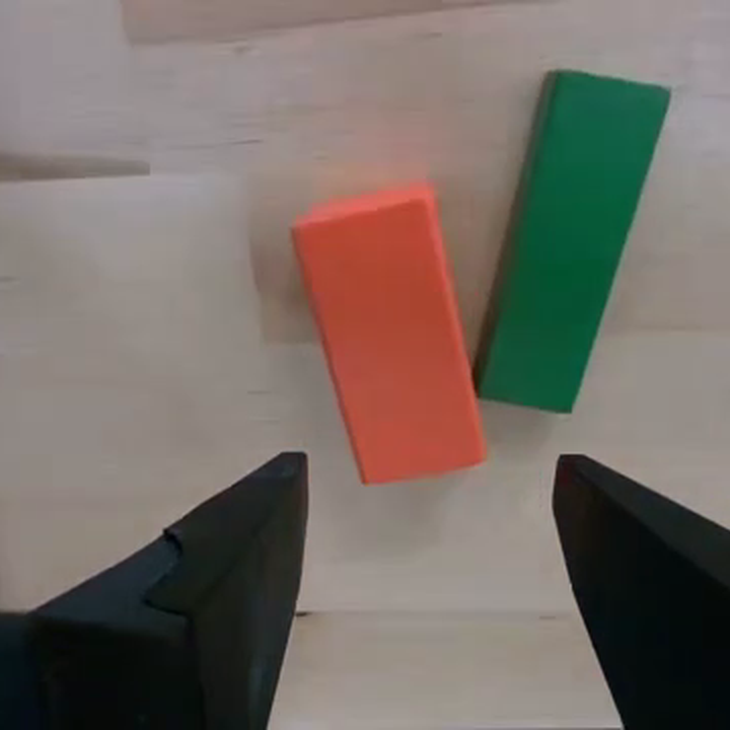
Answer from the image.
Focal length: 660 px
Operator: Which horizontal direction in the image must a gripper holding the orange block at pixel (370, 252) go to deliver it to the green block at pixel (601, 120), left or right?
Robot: right
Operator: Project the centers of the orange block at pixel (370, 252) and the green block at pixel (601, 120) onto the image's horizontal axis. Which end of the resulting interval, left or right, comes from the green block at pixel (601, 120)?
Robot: right
